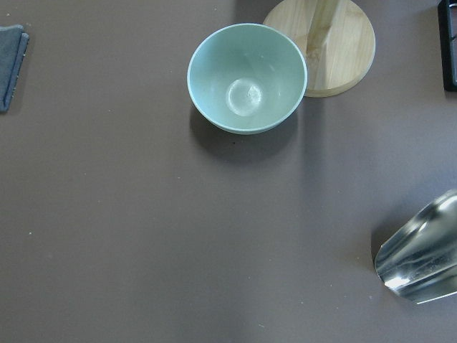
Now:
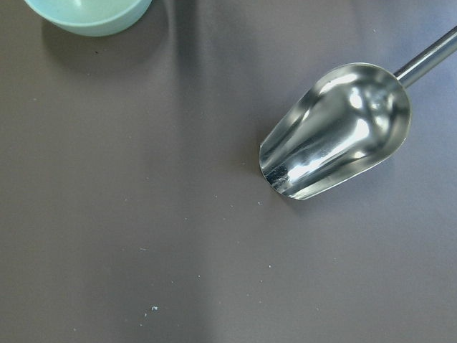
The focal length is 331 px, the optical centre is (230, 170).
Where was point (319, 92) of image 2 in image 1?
[439, 207]
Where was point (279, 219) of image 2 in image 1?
[388, 316]
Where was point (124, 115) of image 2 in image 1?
[254, 200]
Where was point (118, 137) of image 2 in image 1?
[247, 219]
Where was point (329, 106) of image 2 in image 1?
[447, 220]
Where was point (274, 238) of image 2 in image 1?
[383, 334]
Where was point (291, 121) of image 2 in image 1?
[409, 229]
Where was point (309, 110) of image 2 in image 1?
[426, 223]
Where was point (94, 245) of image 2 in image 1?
[218, 316]
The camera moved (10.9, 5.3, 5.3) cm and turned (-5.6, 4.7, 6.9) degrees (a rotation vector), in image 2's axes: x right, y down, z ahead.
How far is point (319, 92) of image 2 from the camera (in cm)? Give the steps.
Match in image 1: (439, 207)
Lens distortion: small
Without the rotation = (439, 207) rotated by (5.6, -4.7, -6.9) degrees = (403, 151)
Disparity in x = 403 - 319 = 84 px
Pixels from centre = 403 - 230 = 173 px
Depth = (focal length * move right - pixels from centre * move ahead) / disparity = (331 * 10.9 - 173 * 5.3) / 84 = (3607.9 - 916.9) / 84 = 2691 / 84 = 32.0 cm
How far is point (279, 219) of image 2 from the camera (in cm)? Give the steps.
Match in image 1: (388, 316)
Lens distortion: small
Without the rotation = (388, 316) rotated by (5.6, -4.7, -6.9) degrees = (364, 258)
Disparity in x = 364 - 279 = 85 px
Pixels from centre = 364 - 230 = 134 px
Depth = (focal length * move right - pixels from centre * move ahead) / disparity = (331 * 10.9 - 134 * 5.3) / 85 = (3607.9 - 710.2) / 85 = 2897.7 / 85 = 34.1 cm
